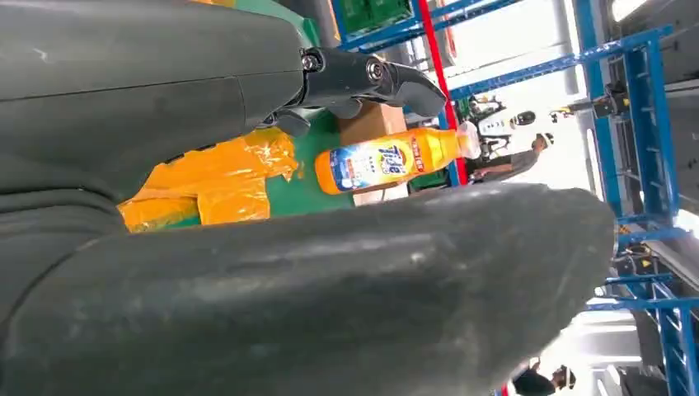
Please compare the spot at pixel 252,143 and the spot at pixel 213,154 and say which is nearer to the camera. The closer one is the spot at pixel 213,154.
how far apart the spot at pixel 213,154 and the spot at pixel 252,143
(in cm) ~7.9 cm
